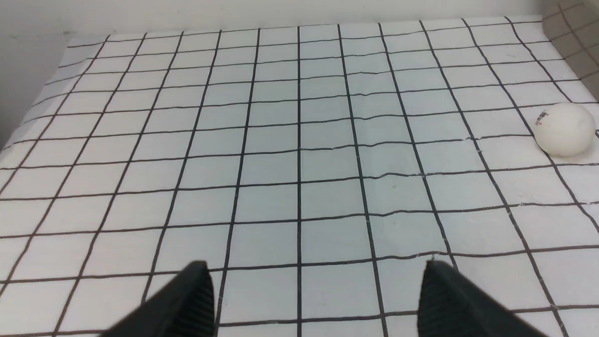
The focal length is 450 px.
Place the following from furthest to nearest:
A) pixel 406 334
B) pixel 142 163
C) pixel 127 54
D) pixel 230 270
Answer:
1. pixel 127 54
2. pixel 142 163
3. pixel 230 270
4. pixel 406 334

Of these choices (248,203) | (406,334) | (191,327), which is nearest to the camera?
(191,327)

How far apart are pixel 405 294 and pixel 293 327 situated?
6.6 cm

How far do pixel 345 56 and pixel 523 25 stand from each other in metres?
0.20

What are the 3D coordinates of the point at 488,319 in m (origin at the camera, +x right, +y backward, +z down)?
(0.035, -0.084, 0.028)

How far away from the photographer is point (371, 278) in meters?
0.27

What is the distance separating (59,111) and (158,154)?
12.7 centimetres

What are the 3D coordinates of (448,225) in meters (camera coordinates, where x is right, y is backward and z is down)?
(0.096, -0.292, 0.037)

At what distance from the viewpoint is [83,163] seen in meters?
0.36

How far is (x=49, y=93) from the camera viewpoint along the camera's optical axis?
1.473 feet

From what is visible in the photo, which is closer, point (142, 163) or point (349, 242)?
point (349, 242)

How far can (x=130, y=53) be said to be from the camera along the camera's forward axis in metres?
0.51

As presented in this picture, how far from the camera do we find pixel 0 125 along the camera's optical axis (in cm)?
63.4

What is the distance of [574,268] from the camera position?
0.26 metres

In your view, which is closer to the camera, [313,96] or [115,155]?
[115,155]

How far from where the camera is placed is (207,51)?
0.50 m

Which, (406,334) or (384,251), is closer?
(406,334)

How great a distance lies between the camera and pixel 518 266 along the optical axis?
0.27 metres

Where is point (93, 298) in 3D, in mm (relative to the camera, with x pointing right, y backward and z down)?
(-120, -266, 76)

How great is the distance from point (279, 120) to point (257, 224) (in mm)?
121

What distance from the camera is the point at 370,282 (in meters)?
0.26

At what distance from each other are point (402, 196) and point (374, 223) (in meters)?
0.03

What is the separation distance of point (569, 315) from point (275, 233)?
173 millimetres
